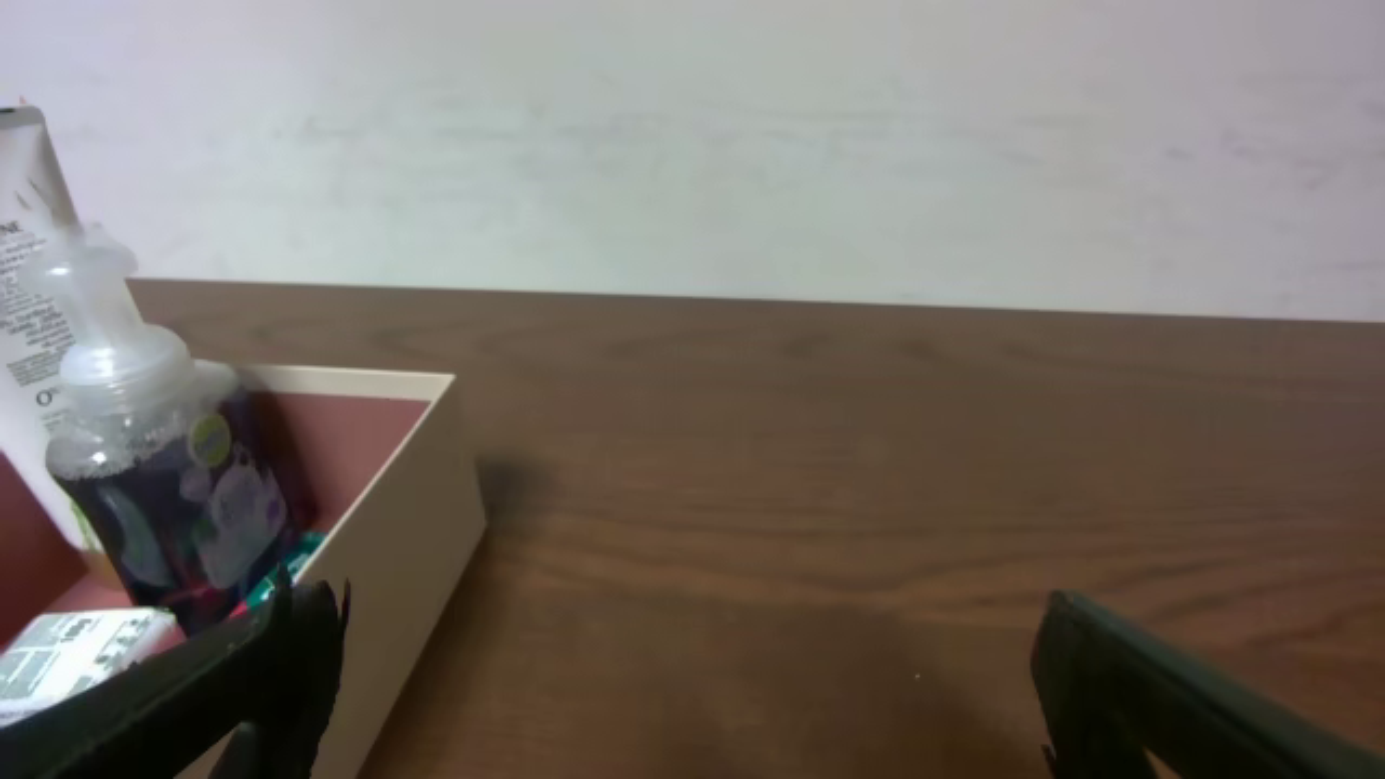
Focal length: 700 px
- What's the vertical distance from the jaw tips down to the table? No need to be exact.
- around 7 inches
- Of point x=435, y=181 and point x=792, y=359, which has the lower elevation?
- point x=792, y=359
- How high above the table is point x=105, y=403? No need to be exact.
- around 4 inches
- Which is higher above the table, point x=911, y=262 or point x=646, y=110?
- point x=646, y=110
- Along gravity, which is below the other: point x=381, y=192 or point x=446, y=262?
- point x=446, y=262
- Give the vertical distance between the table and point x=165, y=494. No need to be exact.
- around 3 inches
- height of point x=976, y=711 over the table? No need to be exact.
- around 0 inches
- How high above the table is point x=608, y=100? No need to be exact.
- around 6 inches
